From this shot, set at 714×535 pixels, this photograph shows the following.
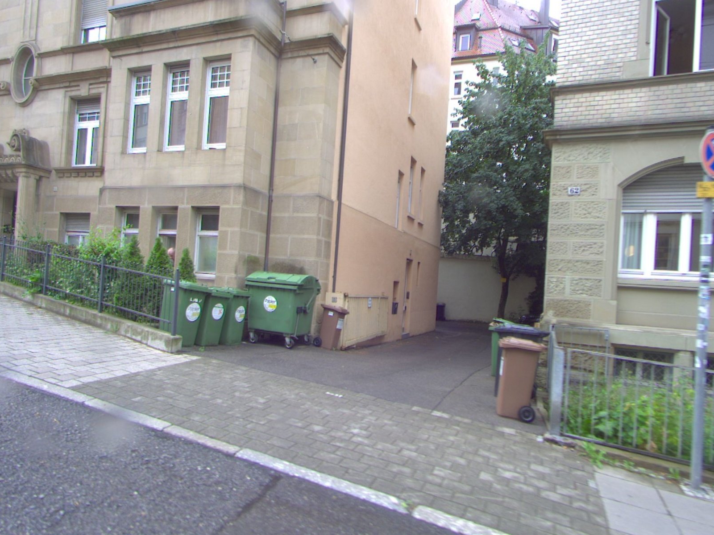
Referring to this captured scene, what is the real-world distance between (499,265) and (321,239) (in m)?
15.7

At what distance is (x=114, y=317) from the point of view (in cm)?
770

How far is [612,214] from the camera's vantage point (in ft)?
24.5

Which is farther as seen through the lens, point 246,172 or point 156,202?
point 156,202

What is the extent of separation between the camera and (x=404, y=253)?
15.5 meters

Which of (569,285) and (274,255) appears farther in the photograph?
(274,255)

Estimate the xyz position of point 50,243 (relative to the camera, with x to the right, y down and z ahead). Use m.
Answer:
(-7.21, -0.53, 10.65)

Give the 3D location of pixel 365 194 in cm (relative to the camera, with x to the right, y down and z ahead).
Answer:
(24, -194, 1218)

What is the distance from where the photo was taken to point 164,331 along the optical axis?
23.4 feet

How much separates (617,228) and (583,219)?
1.83 feet

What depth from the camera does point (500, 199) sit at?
1843 centimetres

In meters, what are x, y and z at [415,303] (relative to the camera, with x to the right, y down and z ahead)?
(2.31, 1.37, 17.16)

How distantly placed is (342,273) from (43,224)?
352 inches

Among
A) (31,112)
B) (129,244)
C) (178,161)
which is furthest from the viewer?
(31,112)

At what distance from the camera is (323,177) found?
9.91 meters

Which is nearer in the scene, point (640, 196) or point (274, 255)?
point (640, 196)

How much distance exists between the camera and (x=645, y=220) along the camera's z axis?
24.6 feet

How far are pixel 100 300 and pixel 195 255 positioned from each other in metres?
2.19

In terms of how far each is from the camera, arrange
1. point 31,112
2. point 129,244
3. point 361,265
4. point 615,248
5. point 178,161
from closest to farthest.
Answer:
point 615,248 → point 129,244 → point 178,161 → point 361,265 → point 31,112

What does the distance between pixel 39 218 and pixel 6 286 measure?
12.1 ft

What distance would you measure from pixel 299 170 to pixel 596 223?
20.1 feet

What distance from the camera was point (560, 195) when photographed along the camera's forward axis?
7850mm

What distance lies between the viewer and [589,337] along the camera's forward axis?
747 cm
